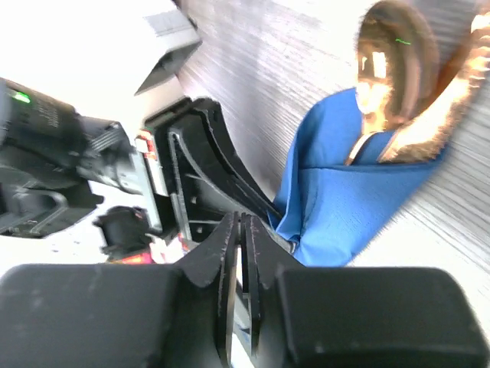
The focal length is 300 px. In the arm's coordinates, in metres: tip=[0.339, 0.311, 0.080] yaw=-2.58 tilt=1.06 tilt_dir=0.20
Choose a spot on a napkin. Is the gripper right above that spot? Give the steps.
Napkin: pixel (335, 205)
Going straight down, the gripper lands at: (331, 186)
Error right in the picture ≈ 0.007 m
Error up in the picture ≈ -0.010 m
Picture right, in the arm's axes = (cos(yaw), sin(yaw)) = (cos(-2.58), sin(-2.58)) = (-0.846, -0.533)
Picture up, in the arm's axes = (-sin(yaw), cos(yaw)) = (0.533, -0.846)
Move = error right × picture right + error up × picture up = 0.007 × (-0.846, -0.533) + (-0.010) × (0.533, -0.846) = (-0.011, 0.005) m
Goal = tip + move = (0.339, 0.311) + (-0.011, 0.005) = (0.328, 0.316) m
Distance to move = √((-0.011)² + 0.005²) = 0.012 m
Lined up (within 0.02 m)? 0.012 < 0.02, so yes
